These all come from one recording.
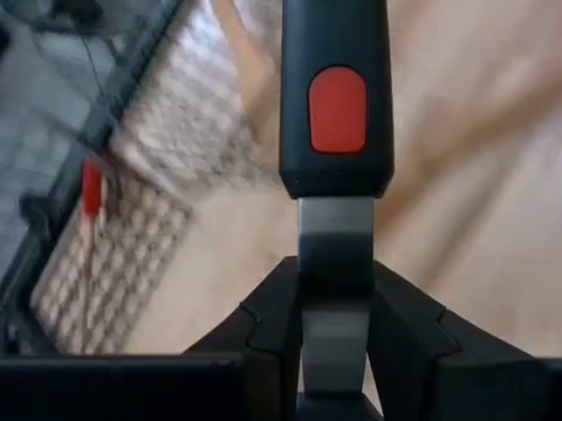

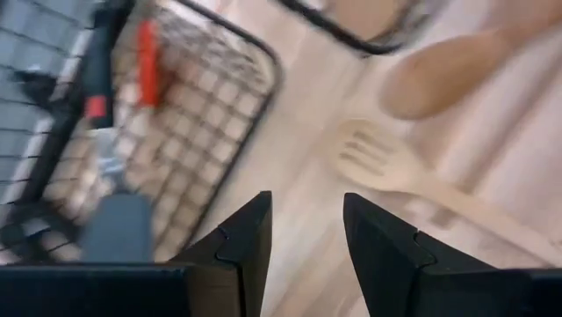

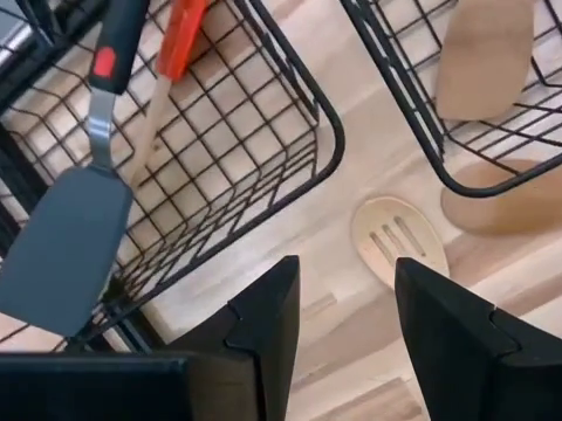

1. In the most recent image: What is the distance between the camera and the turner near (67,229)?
0.300m
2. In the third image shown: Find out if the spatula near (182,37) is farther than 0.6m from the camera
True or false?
false
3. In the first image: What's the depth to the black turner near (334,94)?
0.078m
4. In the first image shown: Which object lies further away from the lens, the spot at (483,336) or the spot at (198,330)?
the spot at (198,330)
